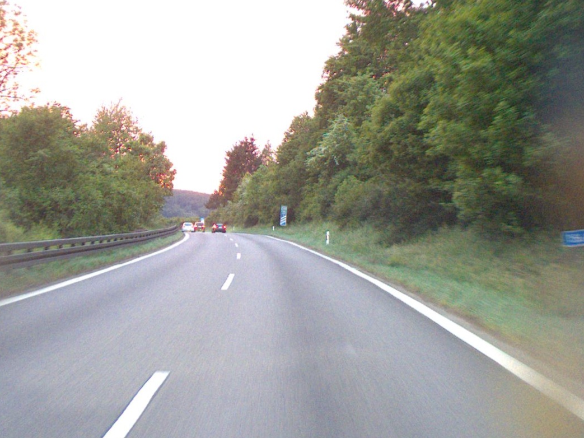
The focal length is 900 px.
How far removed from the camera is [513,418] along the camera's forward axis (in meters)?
7.10

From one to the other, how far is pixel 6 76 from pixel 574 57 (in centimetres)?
4834

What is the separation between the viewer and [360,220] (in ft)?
195

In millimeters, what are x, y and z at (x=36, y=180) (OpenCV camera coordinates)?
(-15753, -2243, 56124)

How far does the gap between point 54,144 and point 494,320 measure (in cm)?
4806

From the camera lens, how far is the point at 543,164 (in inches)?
967

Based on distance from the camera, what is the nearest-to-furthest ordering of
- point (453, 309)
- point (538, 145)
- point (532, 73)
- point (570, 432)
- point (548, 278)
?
point (570, 432) → point (453, 309) → point (548, 278) → point (538, 145) → point (532, 73)

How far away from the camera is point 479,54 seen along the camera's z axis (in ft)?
79.0

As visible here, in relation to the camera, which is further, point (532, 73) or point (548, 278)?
point (532, 73)

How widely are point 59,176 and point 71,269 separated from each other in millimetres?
36360

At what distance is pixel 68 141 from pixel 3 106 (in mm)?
5406

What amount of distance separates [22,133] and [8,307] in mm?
42278

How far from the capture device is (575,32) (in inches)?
942

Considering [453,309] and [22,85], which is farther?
[22,85]

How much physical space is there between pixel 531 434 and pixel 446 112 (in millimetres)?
20428

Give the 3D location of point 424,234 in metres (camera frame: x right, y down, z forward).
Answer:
(5.93, 0.65, 40.25)

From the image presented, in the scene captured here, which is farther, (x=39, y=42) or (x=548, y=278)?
(x=39, y=42)

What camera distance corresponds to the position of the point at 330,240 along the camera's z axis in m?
53.3

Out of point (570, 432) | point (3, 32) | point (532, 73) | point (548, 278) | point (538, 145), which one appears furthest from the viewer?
point (3, 32)

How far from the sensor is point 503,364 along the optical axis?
9855 millimetres

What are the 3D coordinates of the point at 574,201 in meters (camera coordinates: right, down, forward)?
(8.64, -0.52, 27.46)

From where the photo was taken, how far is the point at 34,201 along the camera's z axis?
184 feet

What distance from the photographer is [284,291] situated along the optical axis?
65.3 feet
